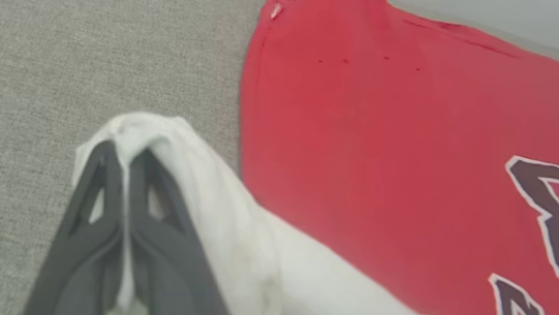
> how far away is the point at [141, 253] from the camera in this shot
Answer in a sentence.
Along the camera's viewing axis, the point at [141, 253] is 75 mm out.
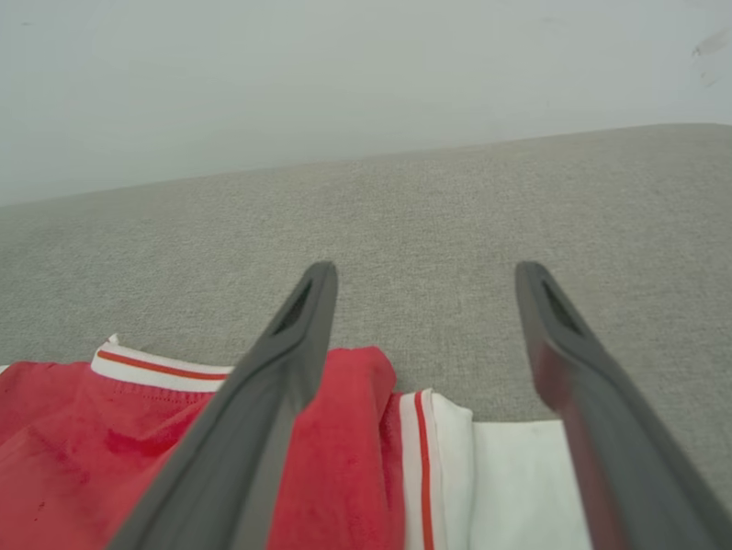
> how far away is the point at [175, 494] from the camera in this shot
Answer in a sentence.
Along the camera's viewing axis, the point at [175, 494] is 63 mm out.
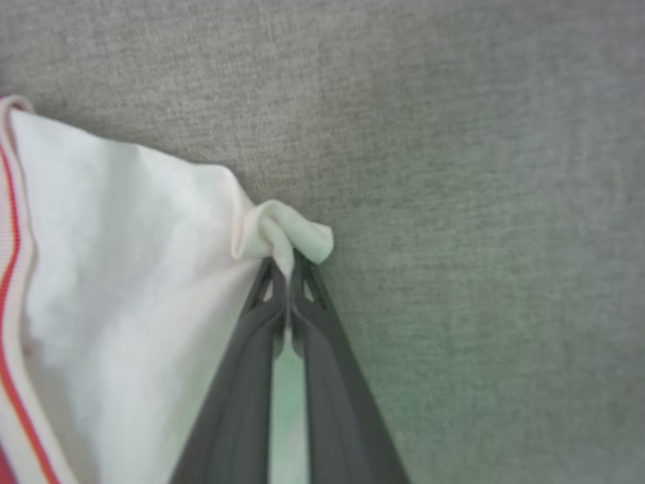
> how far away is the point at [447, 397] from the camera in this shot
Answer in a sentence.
Along the camera's viewing axis, the point at [447, 397] is 104 mm out.
